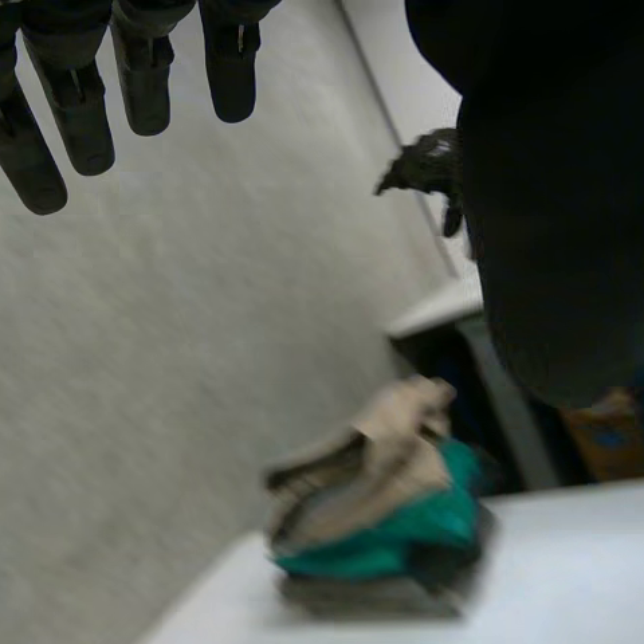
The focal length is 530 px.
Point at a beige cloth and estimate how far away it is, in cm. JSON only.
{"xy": [333, 490], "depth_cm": 56.6}
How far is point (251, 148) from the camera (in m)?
1.465
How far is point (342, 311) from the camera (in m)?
1.580
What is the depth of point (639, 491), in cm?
59.9
